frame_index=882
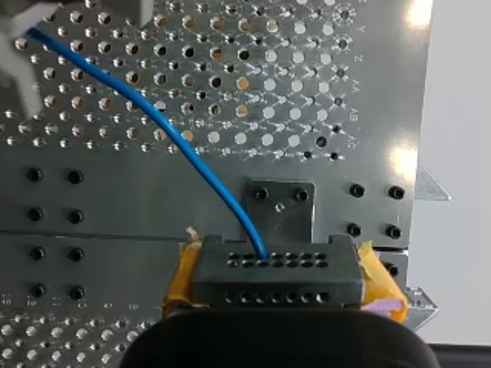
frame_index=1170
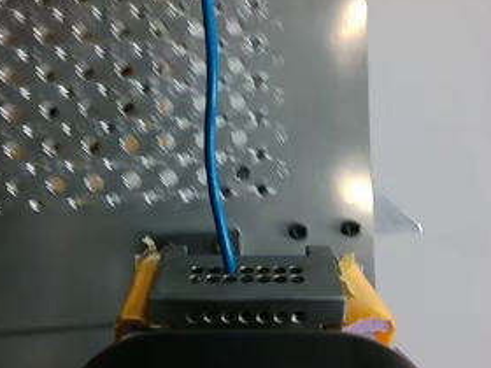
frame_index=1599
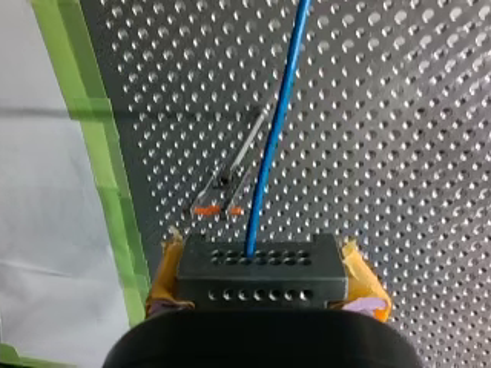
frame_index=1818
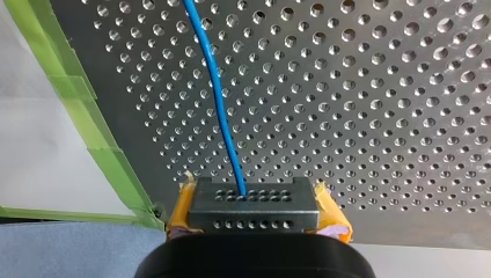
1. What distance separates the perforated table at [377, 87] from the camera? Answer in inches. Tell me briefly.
The depth is 10.5 in.
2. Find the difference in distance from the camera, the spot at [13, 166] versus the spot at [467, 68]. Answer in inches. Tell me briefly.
Just about 8.6 in.
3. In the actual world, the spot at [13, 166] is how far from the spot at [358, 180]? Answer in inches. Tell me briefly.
Roughly 17.1 in.
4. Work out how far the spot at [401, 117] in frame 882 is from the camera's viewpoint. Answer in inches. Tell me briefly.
13.2 in or so.
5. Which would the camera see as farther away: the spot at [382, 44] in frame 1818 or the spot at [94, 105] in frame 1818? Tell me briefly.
It's the spot at [94, 105] in frame 1818.
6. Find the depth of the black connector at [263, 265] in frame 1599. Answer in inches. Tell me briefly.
4.4 in or so.
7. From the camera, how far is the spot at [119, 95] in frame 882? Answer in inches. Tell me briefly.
Its depth is about 13.6 in.
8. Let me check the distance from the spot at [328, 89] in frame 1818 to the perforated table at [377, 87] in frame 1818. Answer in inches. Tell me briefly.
I'd say 1.4 in.
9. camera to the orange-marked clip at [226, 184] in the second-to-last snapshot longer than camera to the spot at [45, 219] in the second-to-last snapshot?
no
